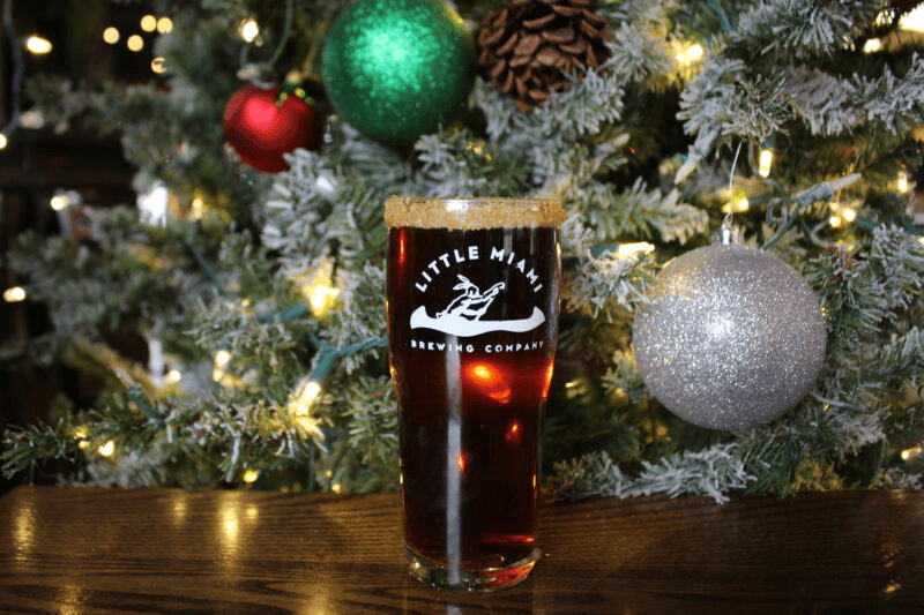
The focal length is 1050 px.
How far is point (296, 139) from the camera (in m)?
0.637
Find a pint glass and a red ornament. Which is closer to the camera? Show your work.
Pint glass: pixel (471, 380), depth ≈ 39.1 cm
Red ornament: pixel (269, 127), depth ≈ 62.7 cm
Comparison: 39.1 < 62.7
Closer to the camera: pint glass
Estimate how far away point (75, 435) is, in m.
0.519
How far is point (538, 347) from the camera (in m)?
0.400
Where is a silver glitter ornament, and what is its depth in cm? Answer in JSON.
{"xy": [729, 337], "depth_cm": 46.3}
